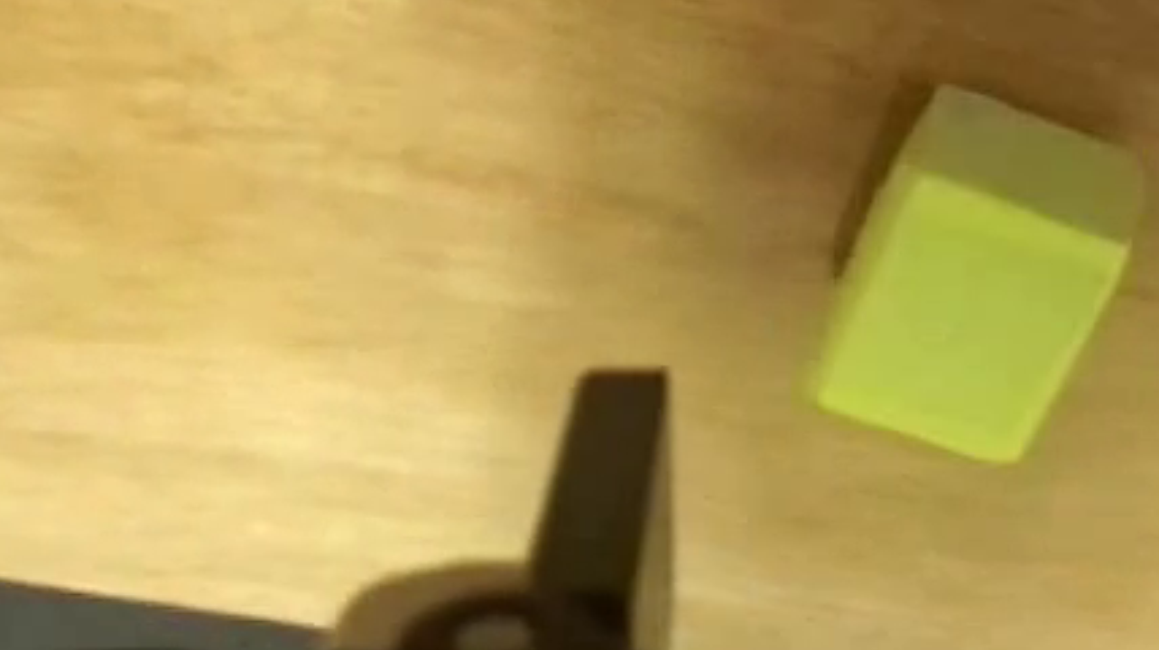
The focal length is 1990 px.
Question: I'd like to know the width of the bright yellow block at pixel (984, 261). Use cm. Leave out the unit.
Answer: 3.0

